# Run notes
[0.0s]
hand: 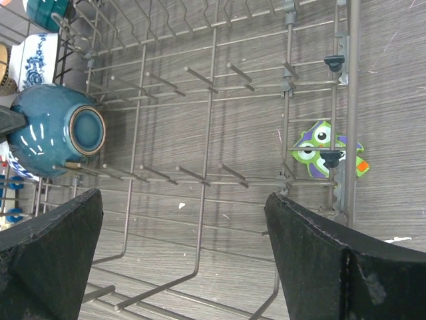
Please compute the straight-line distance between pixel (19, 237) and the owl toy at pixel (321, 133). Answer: 28.1 cm
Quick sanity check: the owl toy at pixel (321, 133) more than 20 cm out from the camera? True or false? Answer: True
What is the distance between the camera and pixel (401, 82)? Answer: 29.3 cm
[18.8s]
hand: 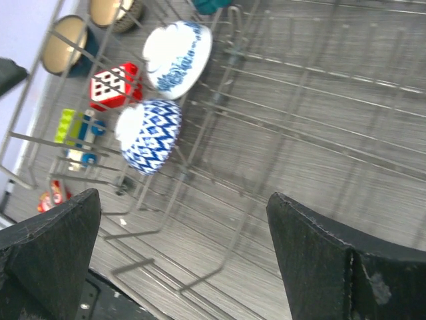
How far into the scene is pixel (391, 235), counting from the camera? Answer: 35.5 cm
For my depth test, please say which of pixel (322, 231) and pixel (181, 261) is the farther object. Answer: Pixel (181, 261)
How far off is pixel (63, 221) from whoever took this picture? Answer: 10.0 cm
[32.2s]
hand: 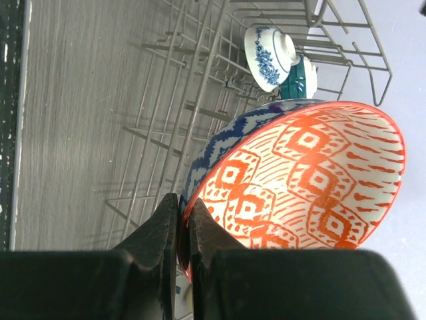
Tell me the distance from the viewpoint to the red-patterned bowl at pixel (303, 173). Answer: 18.3 cm
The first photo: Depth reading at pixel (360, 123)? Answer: 30.4 cm
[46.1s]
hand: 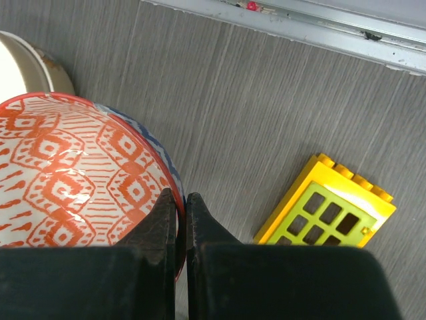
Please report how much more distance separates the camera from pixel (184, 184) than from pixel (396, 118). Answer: 4.5 cm
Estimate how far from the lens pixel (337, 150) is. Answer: 24.7 cm
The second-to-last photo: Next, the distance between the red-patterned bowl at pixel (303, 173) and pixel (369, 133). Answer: 4.7 cm
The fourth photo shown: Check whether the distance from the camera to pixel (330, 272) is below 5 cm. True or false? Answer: True
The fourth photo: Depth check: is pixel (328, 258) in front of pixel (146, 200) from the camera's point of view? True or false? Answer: True
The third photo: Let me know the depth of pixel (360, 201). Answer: 17.0 cm
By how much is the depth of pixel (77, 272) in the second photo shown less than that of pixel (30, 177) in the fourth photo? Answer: 4.4 cm
